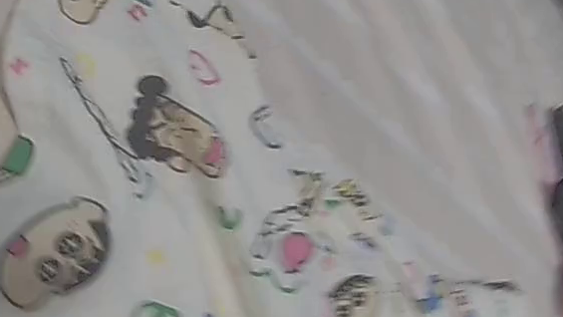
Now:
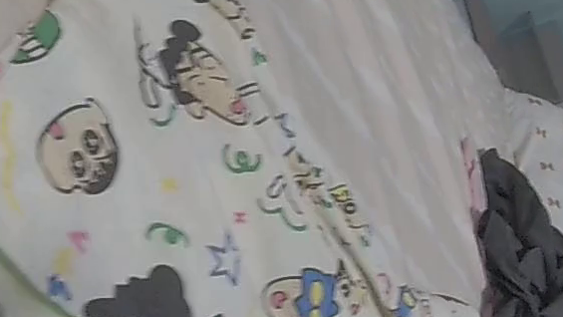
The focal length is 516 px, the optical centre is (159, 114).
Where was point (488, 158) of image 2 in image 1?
[559, 117]
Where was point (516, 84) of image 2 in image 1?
out of view
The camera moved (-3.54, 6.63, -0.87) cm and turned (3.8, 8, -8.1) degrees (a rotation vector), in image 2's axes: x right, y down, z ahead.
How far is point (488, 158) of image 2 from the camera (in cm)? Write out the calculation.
Match in image 1: (559, 117)
Lens distortion: too large to triangulate
Depth ≈ 83.9 cm
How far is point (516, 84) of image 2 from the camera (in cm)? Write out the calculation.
Match in image 1: out of view, so can't triangulate
Depth ≈ 155.8 cm
